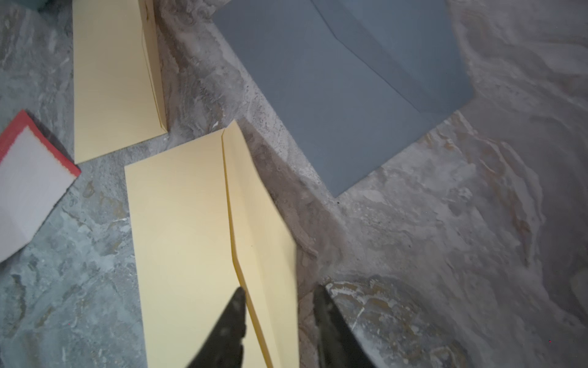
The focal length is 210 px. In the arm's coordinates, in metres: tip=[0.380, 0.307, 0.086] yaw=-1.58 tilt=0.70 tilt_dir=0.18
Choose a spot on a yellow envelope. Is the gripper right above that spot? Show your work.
Yellow envelope: at (119, 108)
Going straight down, the gripper lands at: (296, 271)
Error right in the image ≈ -0.189 m
Error up in the image ≈ 0.147 m
Image right, in the arm's axes = (cos(yaw), sin(yaw)) = (cos(-1.58), sin(-1.58)) = (-0.009, -1.000)
Image up, in the arm's axes = (-sin(yaw), cos(yaw)) = (1.000, -0.009)
Move = error right · image right + error up · image up = -0.189 · (-0.009, -1.000) + 0.147 · (1.000, -0.009) = (0.149, 0.188) m
New position = tip + move = (0.380, 0.307) + (0.149, 0.188) = (0.529, 0.495) m
Length of the move = √(0.149² + 0.188²) = 0.240 m
Lined up (within 0.02 m)? 0.240 ≥ 0.02, so no
